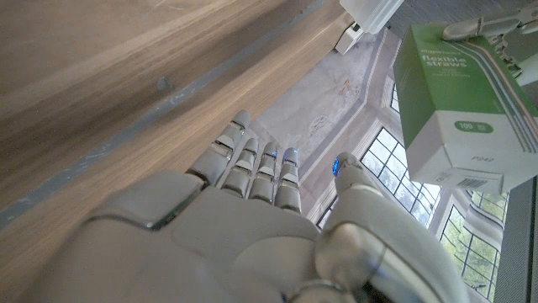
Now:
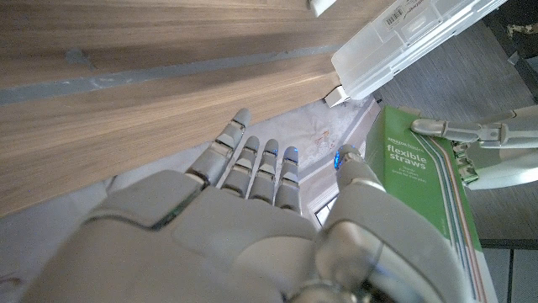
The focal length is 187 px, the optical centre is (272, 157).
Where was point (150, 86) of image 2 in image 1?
[205, 90]
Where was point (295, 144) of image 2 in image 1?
[321, 103]
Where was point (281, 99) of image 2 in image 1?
[298, 64]
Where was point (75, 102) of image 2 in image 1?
[162, 123]
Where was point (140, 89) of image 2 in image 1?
[200, 96]
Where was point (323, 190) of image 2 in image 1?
[361, 137]
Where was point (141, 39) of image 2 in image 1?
[200, 49]
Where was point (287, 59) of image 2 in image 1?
[302, 19]
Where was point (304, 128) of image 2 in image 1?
[325, 85]
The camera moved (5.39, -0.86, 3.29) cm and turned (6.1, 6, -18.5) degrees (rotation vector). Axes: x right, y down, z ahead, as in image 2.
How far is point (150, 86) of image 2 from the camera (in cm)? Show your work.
Same point in image 1: (205, 90)
Lens distortion: small
With the camera's turn undone = (205, 90) rotated by (-6.1, -6, 18.5) degrees = (207, 89)
Disparity in x = 207 - 150 = 57 px
Pixels from centre = 207 - 272 = -65 px
Depth = (focal length × move right - pixels from centre × move ahead) / disparity = (187 × 5.39 - (-65) × 3.29) / 57 = (1007.93 - (-213.85)) / 57 = 1221.78 / 57 = 21.4 cm
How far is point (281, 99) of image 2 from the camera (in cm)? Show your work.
Same point in image 1: (298, 64)
Lens distortion: small, but non-square pixels can throw off triangulation
Depth ≈ 50.2 cm
